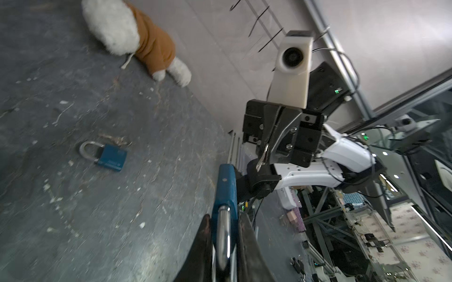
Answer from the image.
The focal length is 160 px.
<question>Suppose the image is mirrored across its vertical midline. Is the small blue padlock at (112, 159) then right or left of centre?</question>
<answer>right</answer>
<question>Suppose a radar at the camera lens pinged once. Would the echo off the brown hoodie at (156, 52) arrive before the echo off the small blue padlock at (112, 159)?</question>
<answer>no</answer>
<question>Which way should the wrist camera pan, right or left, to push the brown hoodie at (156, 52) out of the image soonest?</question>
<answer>right</answer>
